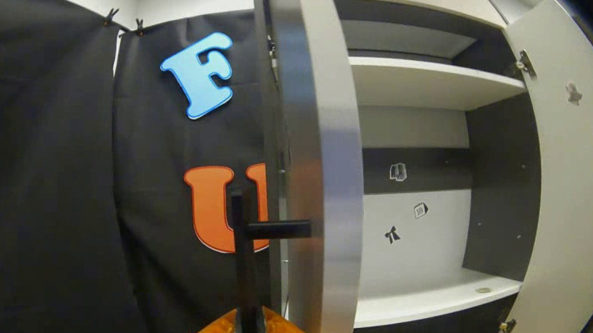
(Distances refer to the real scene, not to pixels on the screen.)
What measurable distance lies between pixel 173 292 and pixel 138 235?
0.254 metres

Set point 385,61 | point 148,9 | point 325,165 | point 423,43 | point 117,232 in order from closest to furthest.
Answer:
point 325,165 < point 385,61 < point 423,43 < point 117,232 < point 148,9

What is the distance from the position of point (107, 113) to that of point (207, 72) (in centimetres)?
36.4

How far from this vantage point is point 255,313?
111 millimetres

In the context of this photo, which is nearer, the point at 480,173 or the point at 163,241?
the point at 480,173

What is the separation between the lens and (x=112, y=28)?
2.230 ft

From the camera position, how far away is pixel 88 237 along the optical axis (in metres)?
0.552

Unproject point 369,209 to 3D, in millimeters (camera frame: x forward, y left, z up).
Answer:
(618, -178, -112)

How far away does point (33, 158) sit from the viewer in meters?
0.417

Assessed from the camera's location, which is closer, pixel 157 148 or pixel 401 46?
pixel 401 46

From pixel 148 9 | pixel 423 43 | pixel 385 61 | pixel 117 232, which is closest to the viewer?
pixel 385 61

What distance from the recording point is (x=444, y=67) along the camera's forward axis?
0.352 m

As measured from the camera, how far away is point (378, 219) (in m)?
0.617

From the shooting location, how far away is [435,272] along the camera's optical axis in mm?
601

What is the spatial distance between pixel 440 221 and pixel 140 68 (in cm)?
109.5

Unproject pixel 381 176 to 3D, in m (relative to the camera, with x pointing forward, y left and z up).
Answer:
(0.618, -0.204, -0.024)

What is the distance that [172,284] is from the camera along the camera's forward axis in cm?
72.7

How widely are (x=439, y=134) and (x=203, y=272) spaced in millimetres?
825

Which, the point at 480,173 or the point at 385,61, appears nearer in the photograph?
the point at 385,61

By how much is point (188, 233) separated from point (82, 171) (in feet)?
1.289

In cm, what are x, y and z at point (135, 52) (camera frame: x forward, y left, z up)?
(78.9, 57.5, 51.9)

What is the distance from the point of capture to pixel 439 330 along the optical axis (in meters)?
0.501

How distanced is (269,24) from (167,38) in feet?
2.393
